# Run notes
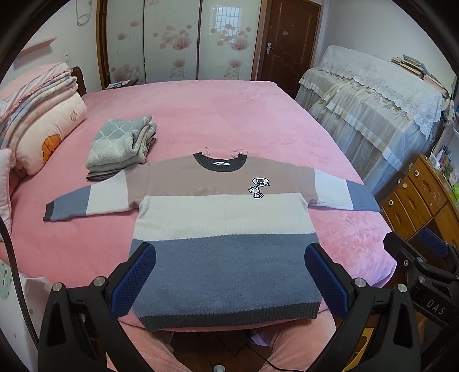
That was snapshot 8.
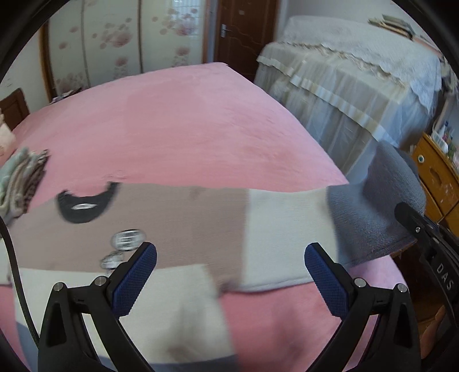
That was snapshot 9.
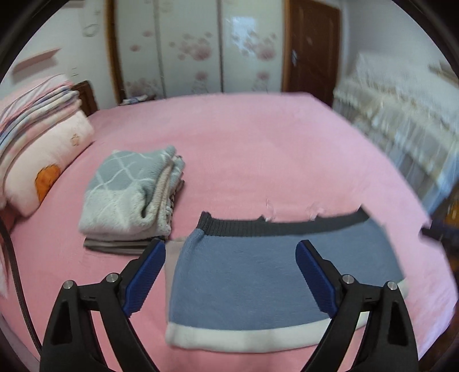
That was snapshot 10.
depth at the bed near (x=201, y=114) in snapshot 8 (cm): 81
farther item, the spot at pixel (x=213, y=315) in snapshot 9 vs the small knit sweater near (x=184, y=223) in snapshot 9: small knit sweater near (x=184, y=223) in snapshot 9
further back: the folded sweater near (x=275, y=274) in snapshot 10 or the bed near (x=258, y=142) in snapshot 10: bed
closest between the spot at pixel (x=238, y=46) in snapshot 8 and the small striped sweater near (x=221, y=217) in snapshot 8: small striped sweater near (x=221, y=217) in snapshot 8
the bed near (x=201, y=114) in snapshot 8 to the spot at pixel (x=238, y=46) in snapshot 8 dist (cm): 163
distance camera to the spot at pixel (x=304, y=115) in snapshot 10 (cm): 82
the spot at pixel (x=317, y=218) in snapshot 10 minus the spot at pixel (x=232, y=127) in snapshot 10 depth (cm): -36
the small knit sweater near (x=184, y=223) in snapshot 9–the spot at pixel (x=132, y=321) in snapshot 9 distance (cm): 17
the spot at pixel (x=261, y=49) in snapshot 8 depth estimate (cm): 203
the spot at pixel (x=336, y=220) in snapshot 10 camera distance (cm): 32
